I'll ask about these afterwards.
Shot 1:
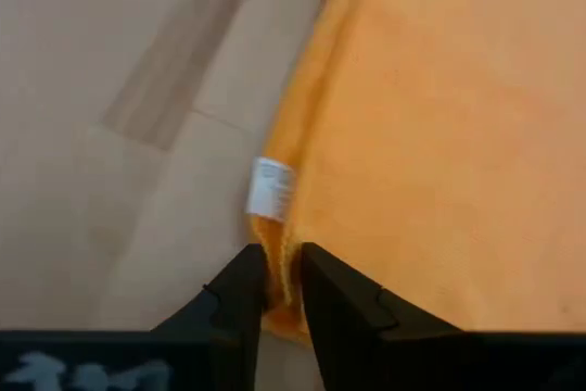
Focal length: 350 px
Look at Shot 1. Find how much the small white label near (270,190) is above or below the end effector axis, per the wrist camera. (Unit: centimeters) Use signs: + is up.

+1.5

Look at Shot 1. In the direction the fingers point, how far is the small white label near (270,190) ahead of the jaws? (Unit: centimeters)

1.9

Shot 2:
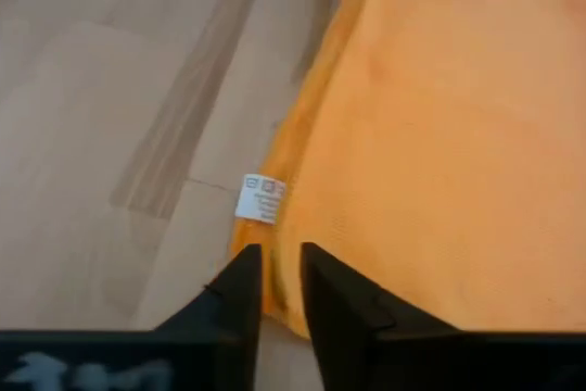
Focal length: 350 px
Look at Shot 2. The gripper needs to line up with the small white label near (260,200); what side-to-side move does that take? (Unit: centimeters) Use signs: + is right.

-0.4

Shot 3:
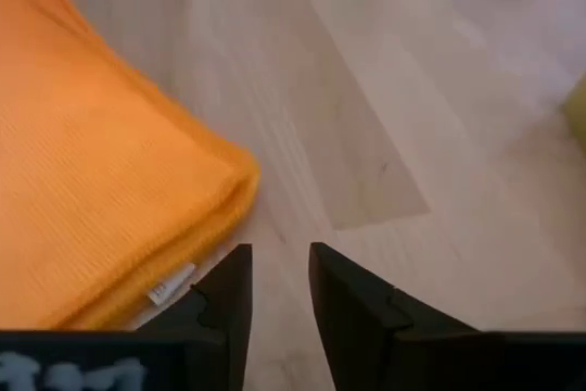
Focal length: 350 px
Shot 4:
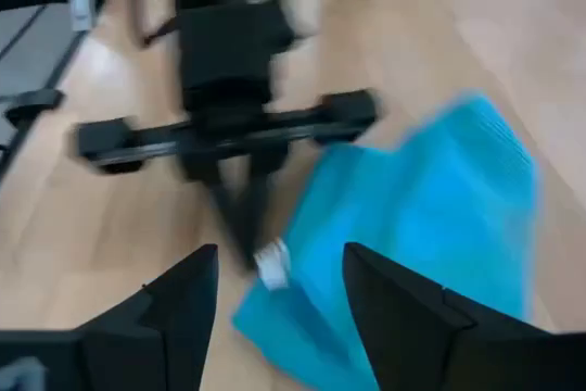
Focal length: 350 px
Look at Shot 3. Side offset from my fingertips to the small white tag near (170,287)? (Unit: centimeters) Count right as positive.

-3.9

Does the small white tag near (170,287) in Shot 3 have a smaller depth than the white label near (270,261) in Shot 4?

yes

